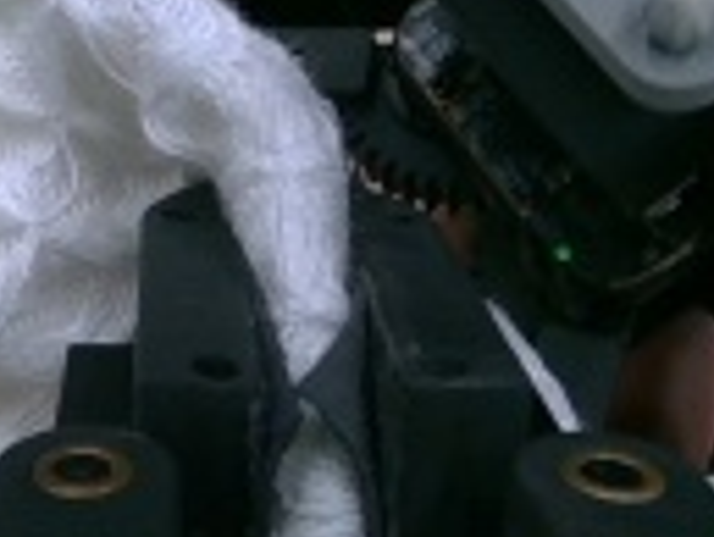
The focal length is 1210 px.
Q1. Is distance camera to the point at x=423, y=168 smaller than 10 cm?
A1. No

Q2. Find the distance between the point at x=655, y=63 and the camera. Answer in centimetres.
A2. About 9.7 cm

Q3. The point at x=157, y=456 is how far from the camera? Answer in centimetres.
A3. About 7.3 cm

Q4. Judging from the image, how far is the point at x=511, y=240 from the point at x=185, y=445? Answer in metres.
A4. About 0.083 m

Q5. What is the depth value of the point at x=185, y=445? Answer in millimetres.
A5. About 79 mm

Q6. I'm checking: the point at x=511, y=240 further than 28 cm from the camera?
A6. No

